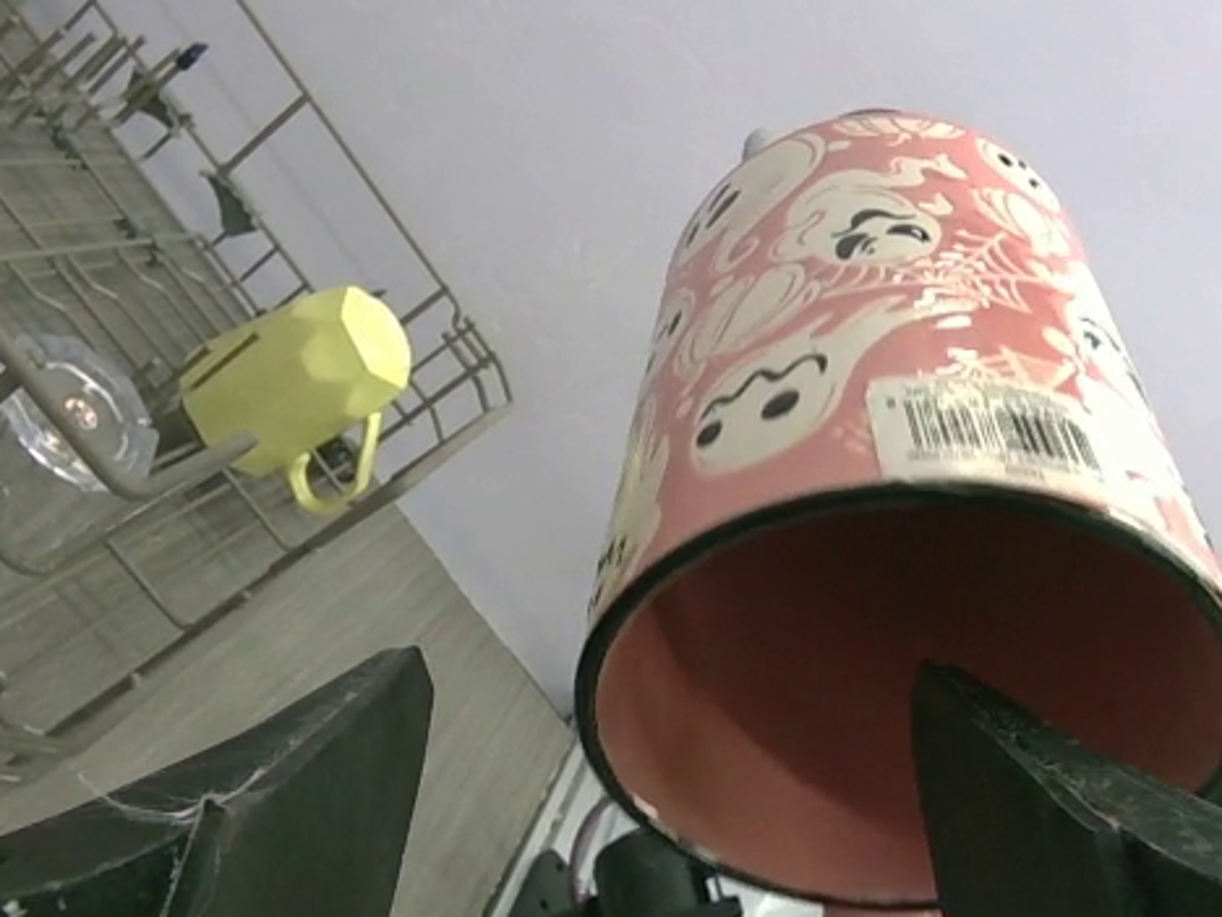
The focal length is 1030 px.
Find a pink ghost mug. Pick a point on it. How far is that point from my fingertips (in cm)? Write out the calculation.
Where the fingertips would meet: at (667, 674), depth ~ 14.9 cm
Pink ghost mug: at (899, 461), depth ~ 10.6 cm
Ahead = object depth - fingertip depth = 10.6 - 14.9 = -4.3 cm
Right of the fingertips ~ 2.5 cm
Down from the fingertips ~ -2.7 cm
Distance = sqrt(ahead**2 + right**2 + down**2) = sqrt((-4.3)**2 + 2.5**2 + (-2.7)**2) = 5.7 cm
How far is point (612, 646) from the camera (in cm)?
12.6
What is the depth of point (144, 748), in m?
0.48
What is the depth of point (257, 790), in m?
0.09
